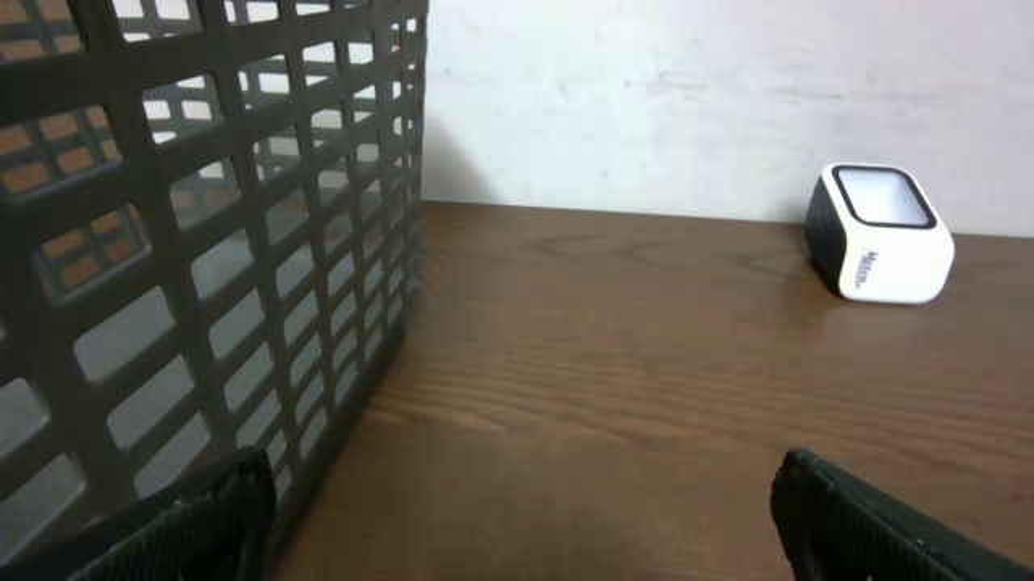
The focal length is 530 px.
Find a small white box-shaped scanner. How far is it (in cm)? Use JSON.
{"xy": [881, 247], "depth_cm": 43.5}
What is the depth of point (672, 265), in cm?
50.9
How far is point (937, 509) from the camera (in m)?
0.28
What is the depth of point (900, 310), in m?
0.45
